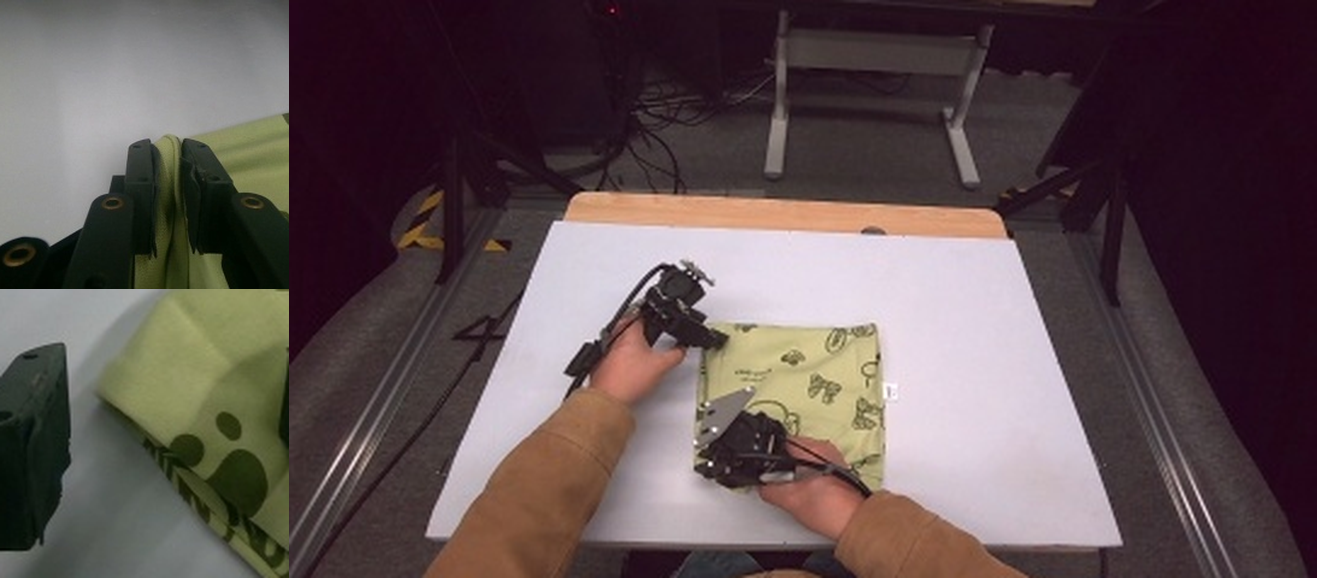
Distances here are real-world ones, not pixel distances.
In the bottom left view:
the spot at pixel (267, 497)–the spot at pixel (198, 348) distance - 3.7 centimeters.
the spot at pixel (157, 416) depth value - 9.8 centimeters.
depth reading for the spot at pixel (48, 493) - 8.6 centimeters.
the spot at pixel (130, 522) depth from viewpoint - 11.5 centimeters.
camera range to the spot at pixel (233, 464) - 10.2 centimeters.
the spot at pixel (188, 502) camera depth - 11.6 centimeters.
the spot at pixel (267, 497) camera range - 10.3 centimeters.
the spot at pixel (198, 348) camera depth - 9.9 centimeters.
